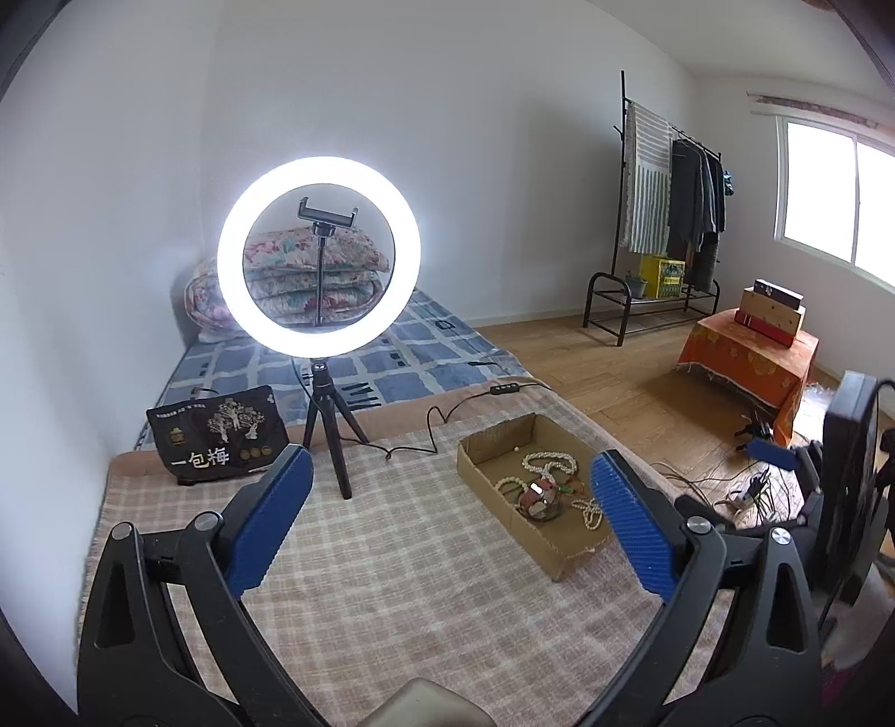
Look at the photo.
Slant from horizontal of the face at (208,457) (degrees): 75
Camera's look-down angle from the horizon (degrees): 26
